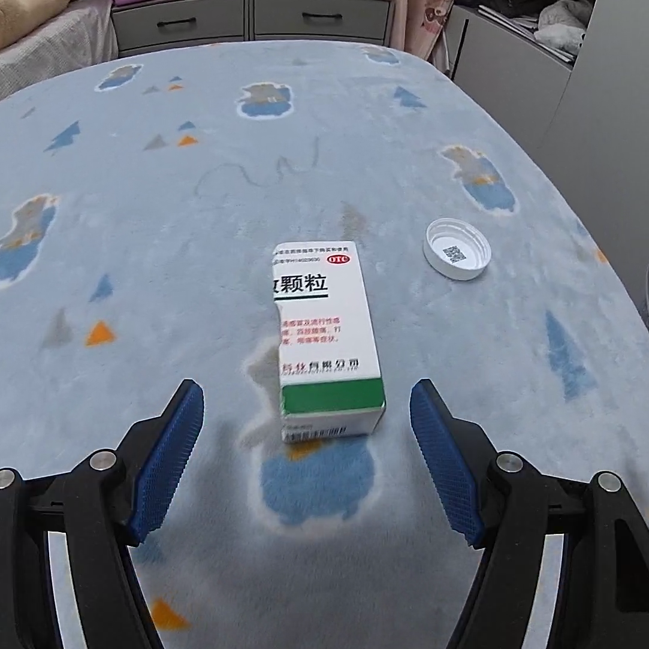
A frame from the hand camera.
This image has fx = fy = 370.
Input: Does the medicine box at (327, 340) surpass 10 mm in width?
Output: Yes
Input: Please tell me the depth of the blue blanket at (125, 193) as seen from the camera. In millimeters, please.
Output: 220 mm
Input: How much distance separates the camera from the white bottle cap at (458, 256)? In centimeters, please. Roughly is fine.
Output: 20 cm
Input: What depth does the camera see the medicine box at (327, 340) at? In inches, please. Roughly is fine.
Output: 5 in
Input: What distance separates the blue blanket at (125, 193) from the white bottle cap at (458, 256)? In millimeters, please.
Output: 216 mm
